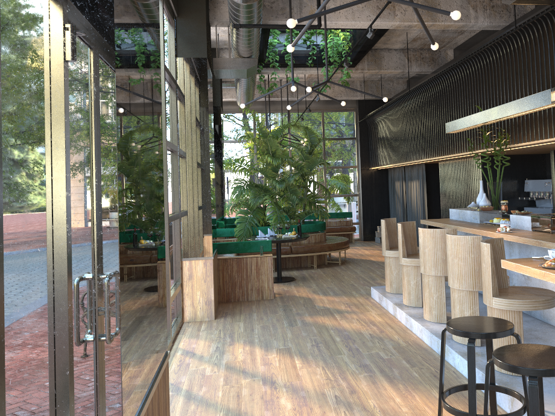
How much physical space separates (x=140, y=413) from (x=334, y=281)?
7041 mm

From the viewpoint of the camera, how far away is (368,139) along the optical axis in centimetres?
1498

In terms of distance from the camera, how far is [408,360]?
4852 mm

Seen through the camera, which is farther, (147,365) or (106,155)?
(147,365)

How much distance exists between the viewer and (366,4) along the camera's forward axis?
756cm

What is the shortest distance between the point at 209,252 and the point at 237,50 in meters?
2.82

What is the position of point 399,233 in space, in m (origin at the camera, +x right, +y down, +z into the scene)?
(1.46, 0.31, 6.35)

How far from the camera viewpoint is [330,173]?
15.2m

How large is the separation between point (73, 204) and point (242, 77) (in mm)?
6749

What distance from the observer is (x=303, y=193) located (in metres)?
12.0

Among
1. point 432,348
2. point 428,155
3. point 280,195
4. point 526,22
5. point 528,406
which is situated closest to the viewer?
point 528,406

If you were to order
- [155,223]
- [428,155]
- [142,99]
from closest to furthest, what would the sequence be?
[142,99], [155,223], [428,155]

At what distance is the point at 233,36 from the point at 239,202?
5.38 meters

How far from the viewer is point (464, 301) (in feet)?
15.4

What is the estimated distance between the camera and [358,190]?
49.8 feet

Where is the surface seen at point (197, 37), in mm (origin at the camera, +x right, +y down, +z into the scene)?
(-1007, -2143, 6724)

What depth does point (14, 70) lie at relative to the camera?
1.82m

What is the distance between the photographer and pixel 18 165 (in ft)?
6.01

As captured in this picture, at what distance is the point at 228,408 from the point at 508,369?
2.23m

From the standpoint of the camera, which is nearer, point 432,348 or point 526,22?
point 432,348

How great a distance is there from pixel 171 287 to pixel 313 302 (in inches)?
83.1

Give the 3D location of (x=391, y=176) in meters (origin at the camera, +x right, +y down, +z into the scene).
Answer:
(3.14, -0.87, 14.58)

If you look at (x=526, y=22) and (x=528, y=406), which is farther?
(x=526, y=22)
